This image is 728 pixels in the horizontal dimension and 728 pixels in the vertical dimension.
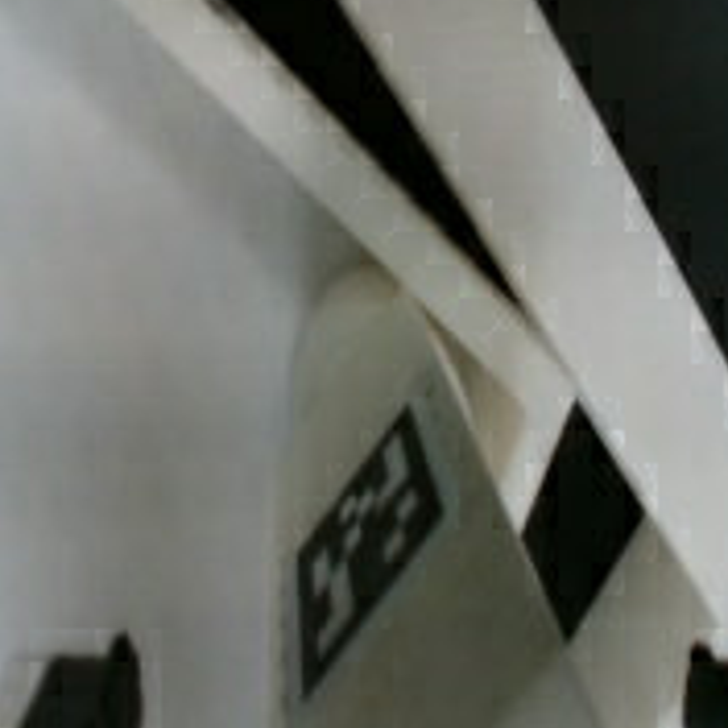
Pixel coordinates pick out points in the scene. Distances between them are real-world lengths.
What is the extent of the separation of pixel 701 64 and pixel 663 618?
68 millimetres

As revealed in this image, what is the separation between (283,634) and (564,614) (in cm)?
9.9

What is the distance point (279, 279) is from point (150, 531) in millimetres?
43

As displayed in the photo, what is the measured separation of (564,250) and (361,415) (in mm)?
41

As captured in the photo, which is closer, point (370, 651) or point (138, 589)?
point (370, 651)

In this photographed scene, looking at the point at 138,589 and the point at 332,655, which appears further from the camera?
the point at 138,589

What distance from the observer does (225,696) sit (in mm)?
152

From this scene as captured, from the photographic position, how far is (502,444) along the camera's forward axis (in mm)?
122

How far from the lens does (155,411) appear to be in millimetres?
139

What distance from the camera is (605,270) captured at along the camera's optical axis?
11.5cm

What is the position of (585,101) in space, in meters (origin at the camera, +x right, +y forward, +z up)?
(0.037, 0.109, 0.025)

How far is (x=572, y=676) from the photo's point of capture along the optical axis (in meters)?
0.053

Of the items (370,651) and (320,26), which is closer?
(370,651)

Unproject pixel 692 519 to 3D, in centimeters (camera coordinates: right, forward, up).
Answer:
(6.3, 12.6, -1.7)

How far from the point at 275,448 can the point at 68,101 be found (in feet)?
0.186

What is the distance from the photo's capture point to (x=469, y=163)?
109 millimetres

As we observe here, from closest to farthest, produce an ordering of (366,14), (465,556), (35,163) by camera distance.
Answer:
(465,556), (366,14), (35,163)

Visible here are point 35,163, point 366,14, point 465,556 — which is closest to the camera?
point 465,556

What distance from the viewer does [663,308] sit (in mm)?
117

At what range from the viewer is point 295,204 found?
13.4cm

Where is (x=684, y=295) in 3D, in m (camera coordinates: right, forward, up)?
(0.057, 0.117, 0.007)

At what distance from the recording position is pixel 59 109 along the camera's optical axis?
0.126 meters

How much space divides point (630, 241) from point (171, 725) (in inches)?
4.52
